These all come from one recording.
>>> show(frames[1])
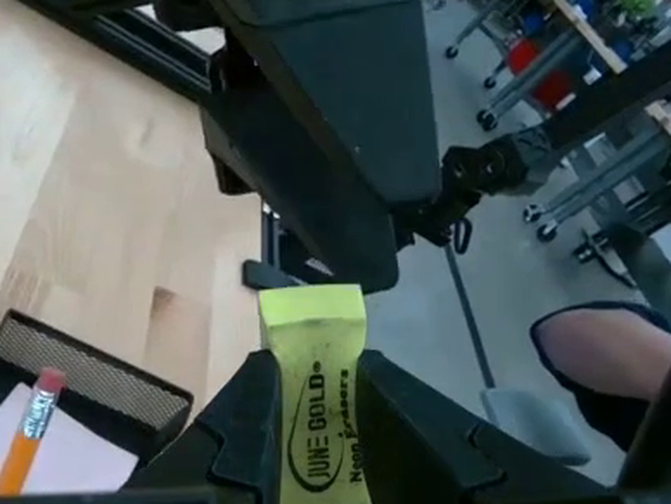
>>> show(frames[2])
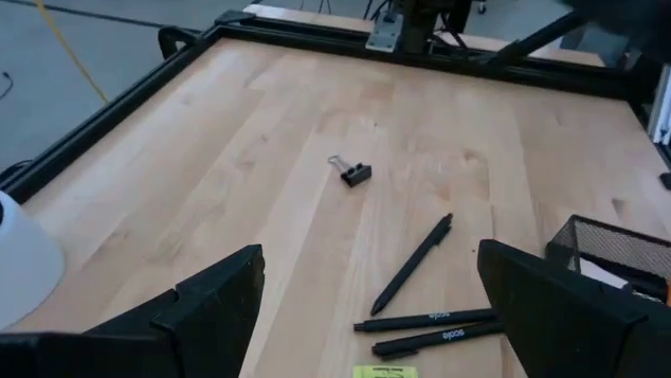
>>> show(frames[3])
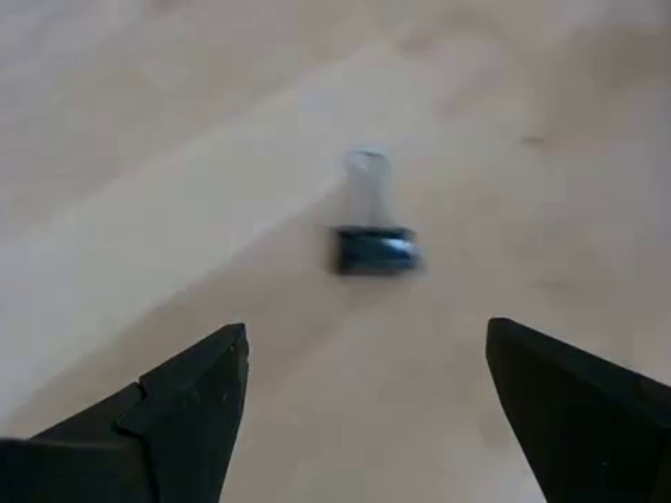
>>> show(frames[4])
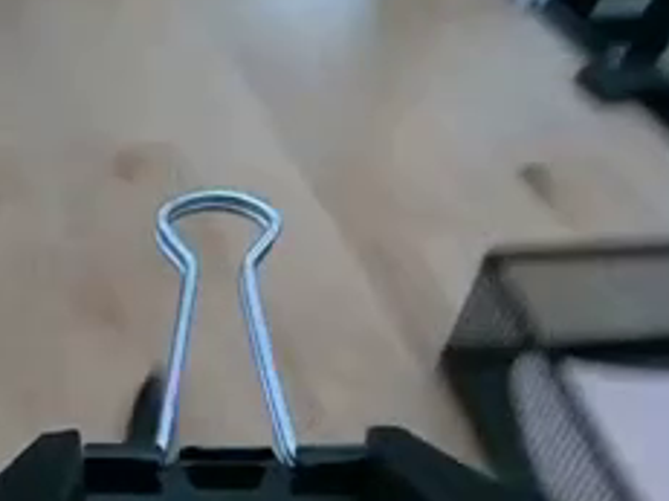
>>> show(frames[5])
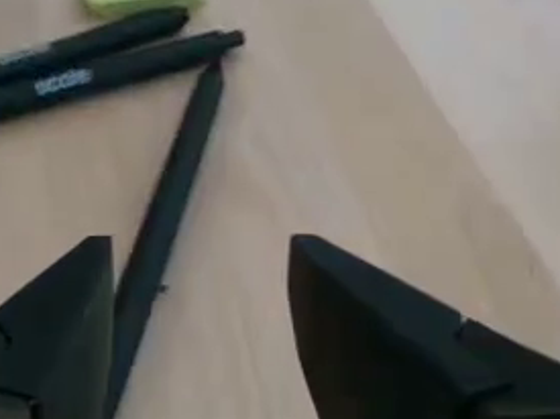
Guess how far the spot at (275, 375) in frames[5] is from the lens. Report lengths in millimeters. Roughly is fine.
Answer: 166mm
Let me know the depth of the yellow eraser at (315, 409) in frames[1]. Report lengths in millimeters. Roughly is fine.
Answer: 104mm
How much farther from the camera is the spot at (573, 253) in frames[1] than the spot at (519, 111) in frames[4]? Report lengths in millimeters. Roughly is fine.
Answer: 3898mm
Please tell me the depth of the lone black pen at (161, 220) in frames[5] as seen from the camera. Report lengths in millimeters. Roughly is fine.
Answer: 180mm
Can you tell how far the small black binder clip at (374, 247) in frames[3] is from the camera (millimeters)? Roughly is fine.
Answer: 192mm
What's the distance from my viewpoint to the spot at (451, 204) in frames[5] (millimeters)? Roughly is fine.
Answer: 220mm
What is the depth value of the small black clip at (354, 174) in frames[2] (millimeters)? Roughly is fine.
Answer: 394mm
